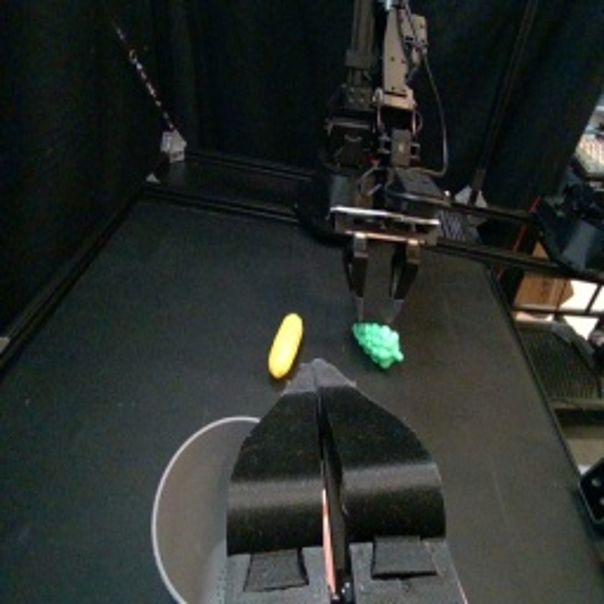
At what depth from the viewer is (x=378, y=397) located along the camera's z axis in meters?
0.558

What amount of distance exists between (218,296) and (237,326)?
0.076m

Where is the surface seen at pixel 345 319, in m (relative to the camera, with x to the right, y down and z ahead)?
(0.078, 0.023, 0.661)

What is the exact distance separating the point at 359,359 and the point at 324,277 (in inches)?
7.08

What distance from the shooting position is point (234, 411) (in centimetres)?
51.0

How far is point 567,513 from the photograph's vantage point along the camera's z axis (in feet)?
1.523

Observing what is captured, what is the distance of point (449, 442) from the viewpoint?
1.688 ft

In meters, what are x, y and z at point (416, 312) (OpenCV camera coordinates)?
(0.215, 0.015, 0.693)

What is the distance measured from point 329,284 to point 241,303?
174 millimetres

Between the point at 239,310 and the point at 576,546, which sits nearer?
the point at 576,546

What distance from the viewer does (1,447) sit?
448mm

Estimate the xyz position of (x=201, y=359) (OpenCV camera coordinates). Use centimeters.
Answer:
(-15.4, 6.6, 56.6)

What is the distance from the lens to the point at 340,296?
0.702 metres

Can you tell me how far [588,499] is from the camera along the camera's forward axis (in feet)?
1.572

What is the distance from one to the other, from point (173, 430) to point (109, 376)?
128mm

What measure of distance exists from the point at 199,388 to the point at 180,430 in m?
0.058

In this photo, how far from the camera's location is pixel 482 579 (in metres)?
0.404

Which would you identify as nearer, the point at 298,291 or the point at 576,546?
the point at 576,546

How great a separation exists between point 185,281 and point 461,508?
525 millimetres

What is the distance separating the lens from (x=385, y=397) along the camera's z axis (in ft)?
1.832
